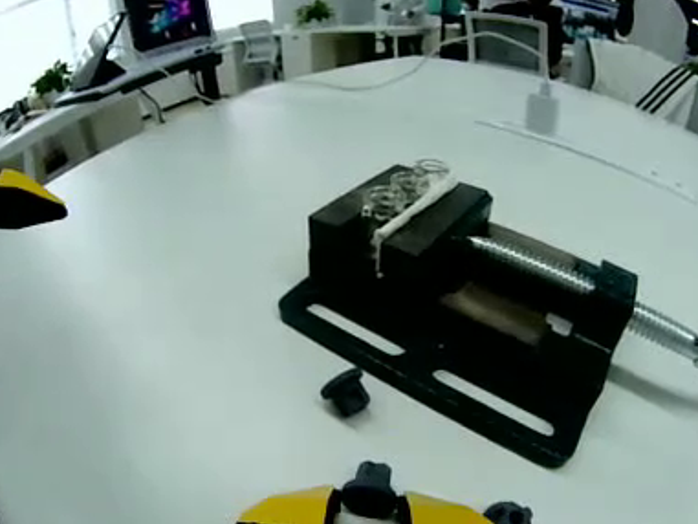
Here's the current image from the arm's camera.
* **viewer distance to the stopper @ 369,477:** 11 cm
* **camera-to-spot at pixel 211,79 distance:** 81 cm
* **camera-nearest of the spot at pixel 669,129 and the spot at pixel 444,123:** the spot at pixel 444,123
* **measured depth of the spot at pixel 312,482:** 12 cm
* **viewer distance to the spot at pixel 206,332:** 18 cm
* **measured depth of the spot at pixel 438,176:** 19 cm
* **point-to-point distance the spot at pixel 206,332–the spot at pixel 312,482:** 10 cm
